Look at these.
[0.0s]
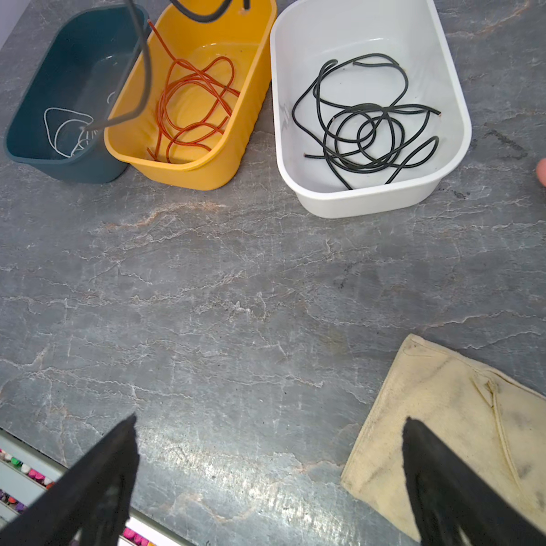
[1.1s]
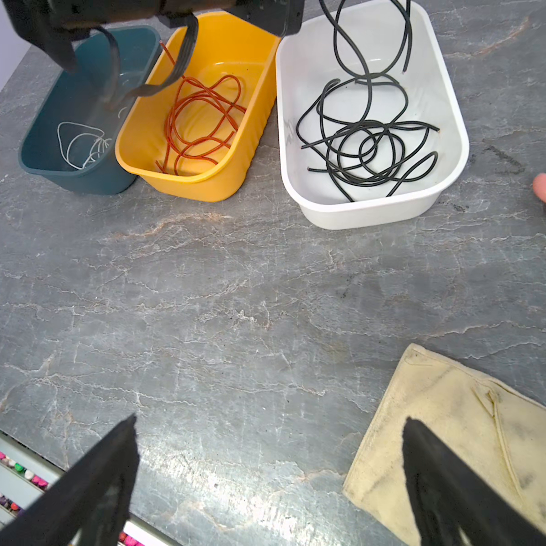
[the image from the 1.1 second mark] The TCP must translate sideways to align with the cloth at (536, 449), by 19.7 centimetres right.
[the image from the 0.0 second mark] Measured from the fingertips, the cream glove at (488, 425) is 22.9 centimetres away.
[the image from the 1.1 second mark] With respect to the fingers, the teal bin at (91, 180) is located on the left.
